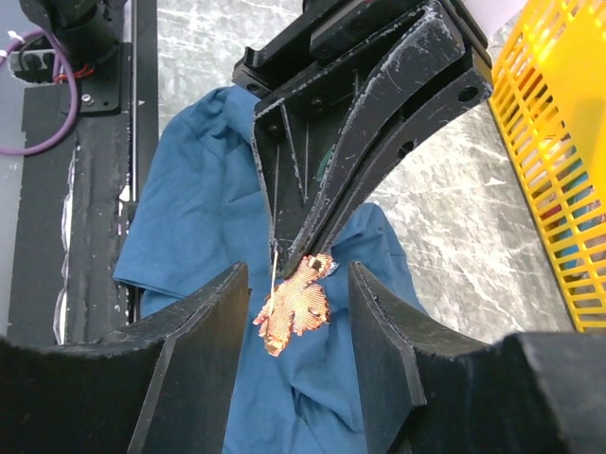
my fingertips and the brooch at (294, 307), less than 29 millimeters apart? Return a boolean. true
